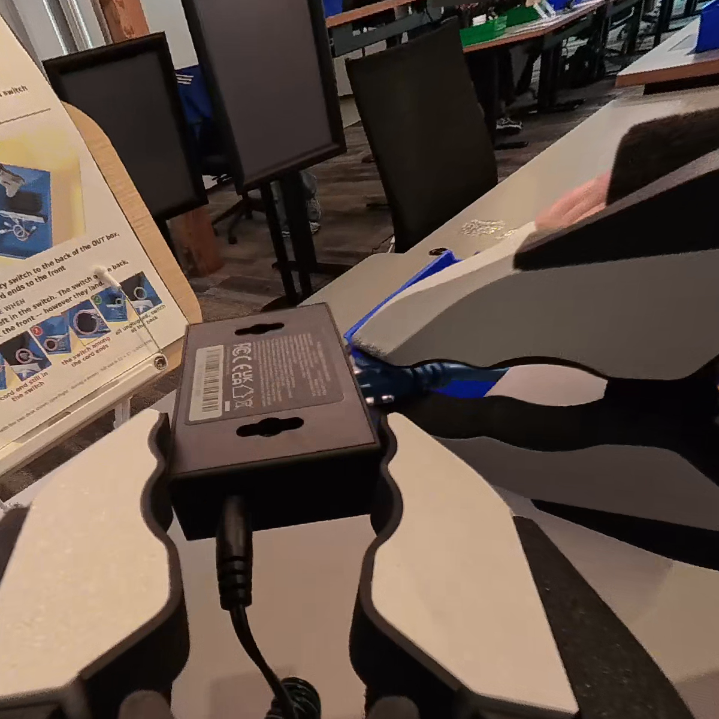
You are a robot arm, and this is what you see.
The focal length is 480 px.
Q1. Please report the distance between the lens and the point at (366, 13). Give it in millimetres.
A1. 2361 millimetres, roughly.

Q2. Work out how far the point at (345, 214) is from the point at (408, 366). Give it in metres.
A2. I get 3.813 metres.

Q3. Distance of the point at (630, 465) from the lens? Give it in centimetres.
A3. It's about 12.3 centimetres away.

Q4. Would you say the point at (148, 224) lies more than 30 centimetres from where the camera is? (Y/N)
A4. Y

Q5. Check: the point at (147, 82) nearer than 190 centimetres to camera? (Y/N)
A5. Y

